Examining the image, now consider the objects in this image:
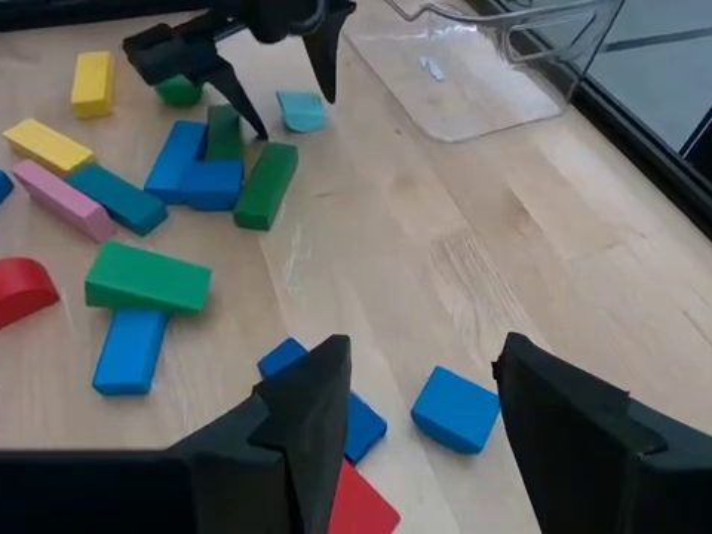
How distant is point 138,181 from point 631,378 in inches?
13.85

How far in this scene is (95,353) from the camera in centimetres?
27.3

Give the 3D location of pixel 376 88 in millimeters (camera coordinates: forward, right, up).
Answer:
(436, 19, 162)

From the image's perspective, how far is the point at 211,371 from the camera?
0.876 ft

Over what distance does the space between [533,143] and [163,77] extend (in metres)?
0.282

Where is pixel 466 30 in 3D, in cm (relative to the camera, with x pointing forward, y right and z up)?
(50.6, 11.8, 25.3)

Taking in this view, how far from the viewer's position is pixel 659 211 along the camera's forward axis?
0.345 m

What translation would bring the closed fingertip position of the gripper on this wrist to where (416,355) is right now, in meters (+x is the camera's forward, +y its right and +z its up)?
(0.164, 0.018, -0.031)

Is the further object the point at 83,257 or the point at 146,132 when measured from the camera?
the point at 146,132

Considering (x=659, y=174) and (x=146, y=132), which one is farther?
(x=146, y=132)

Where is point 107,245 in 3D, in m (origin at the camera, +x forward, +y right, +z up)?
(0.271, -0.136, 0.012)

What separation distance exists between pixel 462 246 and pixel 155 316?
195mm

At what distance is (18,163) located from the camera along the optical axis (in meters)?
0.333

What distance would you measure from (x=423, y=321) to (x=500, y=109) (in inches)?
9.28

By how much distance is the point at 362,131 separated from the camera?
397mm

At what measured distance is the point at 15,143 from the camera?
0.363 meters

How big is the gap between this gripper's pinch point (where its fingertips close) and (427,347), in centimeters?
17.2

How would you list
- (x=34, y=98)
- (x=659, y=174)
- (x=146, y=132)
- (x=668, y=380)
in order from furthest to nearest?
(x=34, y=98)
(x=146, y=132)
(x=659, y=174)
(x=668, y=380)

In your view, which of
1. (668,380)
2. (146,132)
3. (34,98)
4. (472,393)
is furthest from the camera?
(34,98)

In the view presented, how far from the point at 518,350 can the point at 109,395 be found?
23.6 centimetres

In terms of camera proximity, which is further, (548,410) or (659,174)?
(659,174)

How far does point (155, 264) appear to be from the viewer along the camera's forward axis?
0.275 metres

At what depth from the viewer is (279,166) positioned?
351mm

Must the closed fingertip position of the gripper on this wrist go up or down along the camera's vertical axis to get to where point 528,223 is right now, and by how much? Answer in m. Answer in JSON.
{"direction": "up", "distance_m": 0.051}

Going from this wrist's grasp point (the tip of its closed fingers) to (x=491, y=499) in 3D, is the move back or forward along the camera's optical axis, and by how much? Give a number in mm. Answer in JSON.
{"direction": "forward", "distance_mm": 118}

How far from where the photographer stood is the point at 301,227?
1.088 feet

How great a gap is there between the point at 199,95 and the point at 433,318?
0.281m
